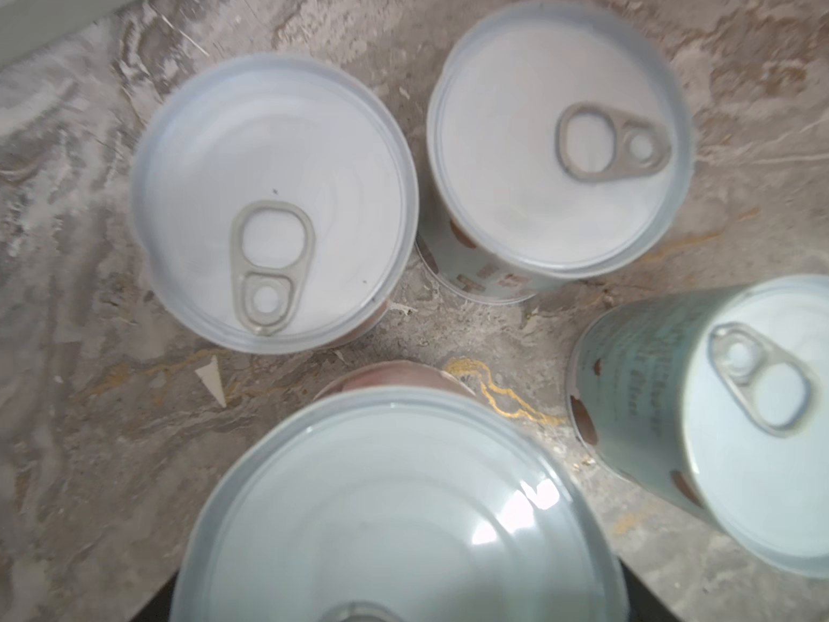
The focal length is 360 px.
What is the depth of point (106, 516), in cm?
14.4
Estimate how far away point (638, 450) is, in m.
0.115
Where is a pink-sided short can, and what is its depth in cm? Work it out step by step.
Location: (393, 510)
Endpoints: (211, 492), (580, 492)
Size in the image = 580 - 211 = 369 px
Real size: about 6.2 cm
Distance from the camera = focal length * real size / size in the image = 360 * 6.2 / 369 = 6.0 cm
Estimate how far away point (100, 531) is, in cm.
14.4
